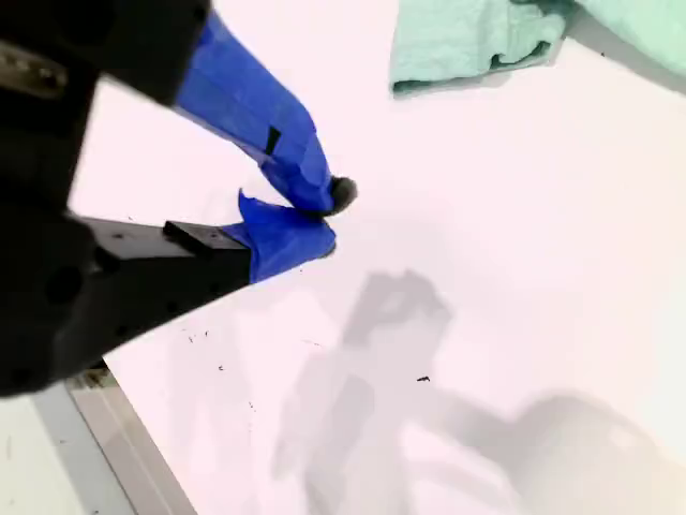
How far is it from the spot at (183, 161) over to the spot at (617, 175), in m?

around 0.23 metres

From where this photo was taken, how far away is the spot at (297, 460), in m?

around 0.18 metres

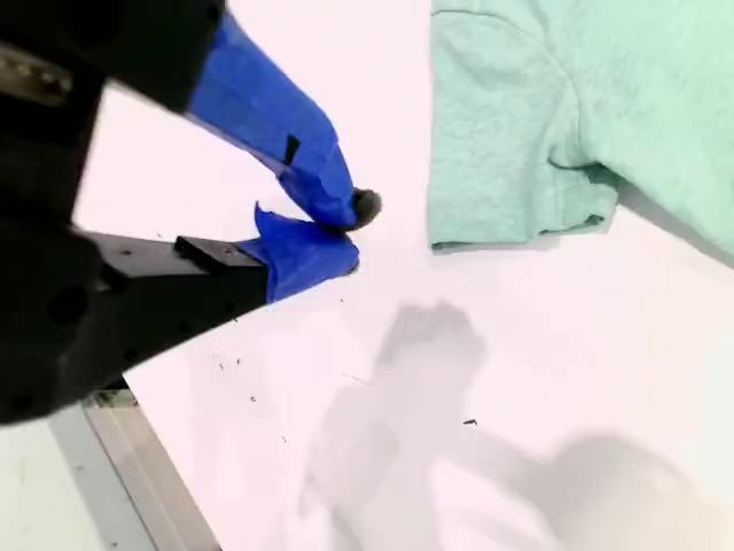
How far is it from the spot at (342, 294) over to the spot at (225, 206), in m?

around 0.10 metres

From where this photo was taken, how far away is the spot at (228, 370), in m?

around 0.24 metres

